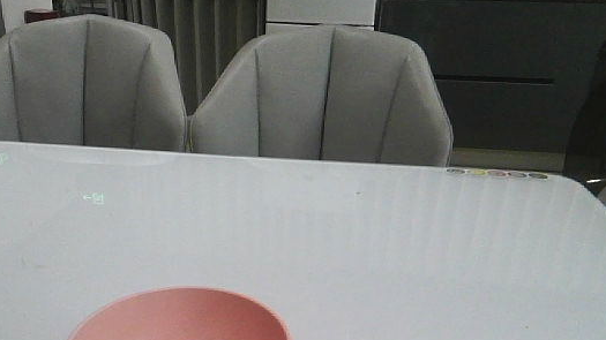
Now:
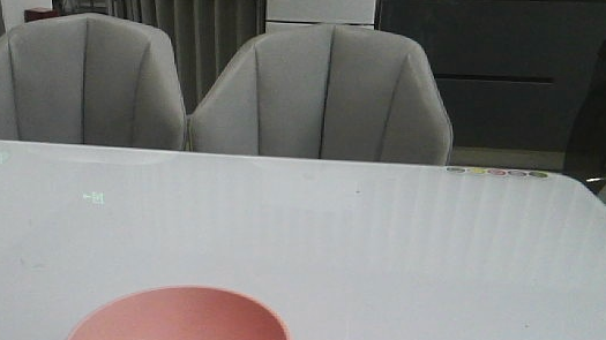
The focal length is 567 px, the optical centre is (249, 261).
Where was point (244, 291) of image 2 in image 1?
[244, 291]
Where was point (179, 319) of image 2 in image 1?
[180, 320]
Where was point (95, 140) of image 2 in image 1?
[95, 141]
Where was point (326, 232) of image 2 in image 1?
[326, 233]
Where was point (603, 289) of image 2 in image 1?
[603, 290]
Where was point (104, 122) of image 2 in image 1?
[104, 123]
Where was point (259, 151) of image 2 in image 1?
[259, 152]
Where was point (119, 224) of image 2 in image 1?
[120, 225]
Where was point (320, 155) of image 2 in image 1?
[320, 156]
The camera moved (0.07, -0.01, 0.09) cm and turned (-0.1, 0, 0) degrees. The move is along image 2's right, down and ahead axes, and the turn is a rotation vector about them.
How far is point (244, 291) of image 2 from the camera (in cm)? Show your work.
Same point in image 1: (244, 291)
Lens distortion: small
With the camera's turn undone = (244, 291) rotated by (0.1, 0, 0) degrees = (244, 290)
Shift in y = 290 - 291 = -1 px, too small to triangulate
Depth ~ 51.4 cm
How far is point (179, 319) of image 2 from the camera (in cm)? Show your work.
Same point in image 1: (180, 320)
Lens distortion: small
With the camera's turn undone = (180, 320) rotated by (0.1, 0, 0) degrees = (180, 319)
Shift in x = 180 - 179 = 1 px, too small to triangulate
Depth ~ 40.5 cm
